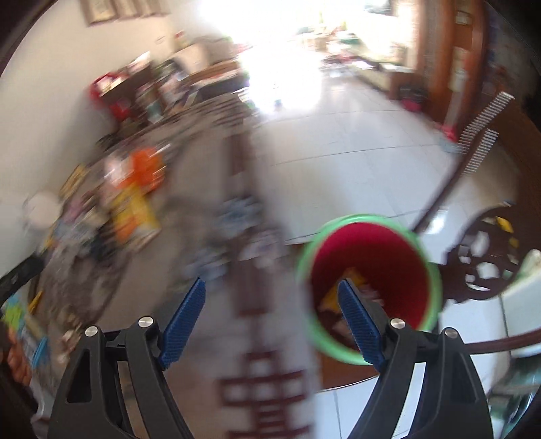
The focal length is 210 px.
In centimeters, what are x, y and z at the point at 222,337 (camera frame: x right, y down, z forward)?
(-5.7, 12.8, 21.4)

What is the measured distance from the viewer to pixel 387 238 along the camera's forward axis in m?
0.350

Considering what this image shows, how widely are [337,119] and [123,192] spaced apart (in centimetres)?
180.0

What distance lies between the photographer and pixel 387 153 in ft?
4.305

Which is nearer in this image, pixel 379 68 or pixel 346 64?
pixel 379 68

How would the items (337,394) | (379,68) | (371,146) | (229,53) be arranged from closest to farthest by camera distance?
(337,394) → (371,146) → (379,68) → (229,53)

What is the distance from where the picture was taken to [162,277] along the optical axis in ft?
0.878

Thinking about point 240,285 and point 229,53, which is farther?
point 229,53

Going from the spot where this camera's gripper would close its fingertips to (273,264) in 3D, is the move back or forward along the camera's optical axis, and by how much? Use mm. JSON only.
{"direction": "forward", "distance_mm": 122}

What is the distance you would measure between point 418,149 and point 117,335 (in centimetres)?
188.6

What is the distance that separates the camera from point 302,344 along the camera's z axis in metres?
0.207

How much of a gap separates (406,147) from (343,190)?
0.777 meters

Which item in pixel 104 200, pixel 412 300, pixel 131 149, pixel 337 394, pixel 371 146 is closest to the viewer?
pixel 412 300

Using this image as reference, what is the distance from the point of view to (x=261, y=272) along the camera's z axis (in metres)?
0.247

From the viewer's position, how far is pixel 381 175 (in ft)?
4.002

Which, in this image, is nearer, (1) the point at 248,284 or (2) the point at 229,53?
(1) the point at 248,284

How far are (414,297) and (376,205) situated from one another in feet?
3.049

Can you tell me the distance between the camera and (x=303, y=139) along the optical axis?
151.9 centimetres

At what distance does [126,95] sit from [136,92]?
0.078m

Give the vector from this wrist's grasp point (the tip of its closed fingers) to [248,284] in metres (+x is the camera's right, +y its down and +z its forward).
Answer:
(-0.028, 0.031, 0.113)

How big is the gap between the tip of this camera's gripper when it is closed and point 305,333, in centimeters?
12.9

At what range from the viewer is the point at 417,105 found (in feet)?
4.856

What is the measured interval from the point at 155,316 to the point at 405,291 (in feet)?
1.409

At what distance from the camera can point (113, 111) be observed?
799mm

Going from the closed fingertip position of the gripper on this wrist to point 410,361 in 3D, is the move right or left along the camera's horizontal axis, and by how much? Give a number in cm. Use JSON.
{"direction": "right", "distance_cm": 4.7}

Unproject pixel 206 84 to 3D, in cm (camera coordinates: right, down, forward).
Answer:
(-65.0, -144.9, 167.2)

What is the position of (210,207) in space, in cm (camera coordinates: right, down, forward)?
(-9.5, -3.2, 31.6)
